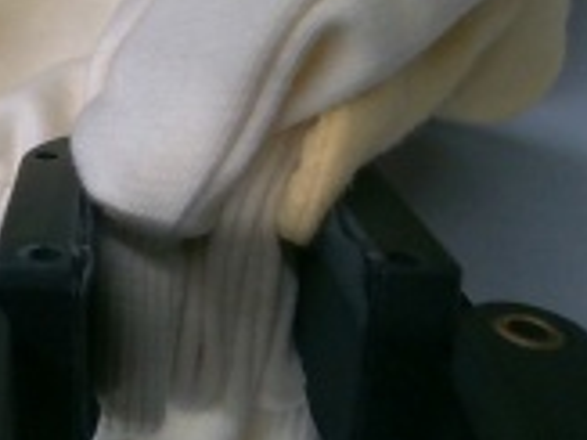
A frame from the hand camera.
I need to know if the point at (149, 239) is closer than 50 millimeters to the camera. Write 1 for yes and 0 for no.
Answer: 0
Does the gap between the lens and the point at (59, 344) exceed 100 millimeters? Write 1 for yes and 0 for no.
Answer: 0
What's the z-distance of the point at (343, 315) from the camera? Reply in plain English.
Answer: The distance from the camera to the point at (343, 315) is 80 millimeters.
The point at (567, 239) is how far from the camera? Reply in plain English.
Answer: In this image, the depth of the point at (567, 239) is roughly 133 millimeters.
What is the distance between the camera and the point at (390, 355)? Reply in plain English.
Answer: Measured from the camera, the point at (390, 355) is 77 millimeters away.
